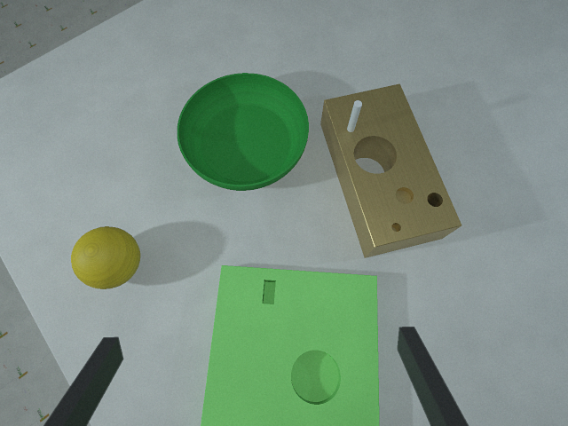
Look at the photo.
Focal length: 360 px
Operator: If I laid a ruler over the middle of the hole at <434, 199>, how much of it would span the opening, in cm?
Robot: 1.4 cm
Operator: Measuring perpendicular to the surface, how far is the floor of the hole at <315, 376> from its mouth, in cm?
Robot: 1.3 cm
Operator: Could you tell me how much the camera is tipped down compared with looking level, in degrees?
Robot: 70°
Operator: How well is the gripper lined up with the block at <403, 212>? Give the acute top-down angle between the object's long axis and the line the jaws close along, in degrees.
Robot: 78°
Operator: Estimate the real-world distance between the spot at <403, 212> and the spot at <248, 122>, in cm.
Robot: 19.5 cm
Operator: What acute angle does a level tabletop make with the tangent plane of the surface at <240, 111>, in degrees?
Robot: 0°
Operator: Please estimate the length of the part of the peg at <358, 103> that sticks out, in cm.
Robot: 4.0 cm
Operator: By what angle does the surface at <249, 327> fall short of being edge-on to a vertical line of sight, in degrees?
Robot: 90°
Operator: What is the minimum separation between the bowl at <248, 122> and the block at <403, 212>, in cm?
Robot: 1.9 cm
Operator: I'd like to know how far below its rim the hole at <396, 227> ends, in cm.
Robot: 1.3 cm
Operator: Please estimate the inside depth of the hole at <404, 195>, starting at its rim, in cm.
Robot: 0.7 cm
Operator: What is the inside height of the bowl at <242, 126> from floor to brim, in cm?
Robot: 3.0 cm
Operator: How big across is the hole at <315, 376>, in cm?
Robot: 4.2 cm
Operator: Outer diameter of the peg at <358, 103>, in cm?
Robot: 0.7 cm
